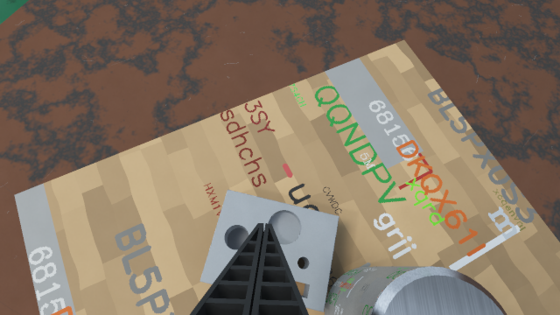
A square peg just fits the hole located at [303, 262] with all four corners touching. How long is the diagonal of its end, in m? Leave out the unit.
0.009
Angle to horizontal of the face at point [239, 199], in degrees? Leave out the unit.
0
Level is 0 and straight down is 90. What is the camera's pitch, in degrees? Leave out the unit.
70
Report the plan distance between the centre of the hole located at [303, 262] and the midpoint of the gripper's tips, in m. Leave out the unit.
0.031
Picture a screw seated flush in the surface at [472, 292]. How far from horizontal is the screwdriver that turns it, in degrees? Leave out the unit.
90
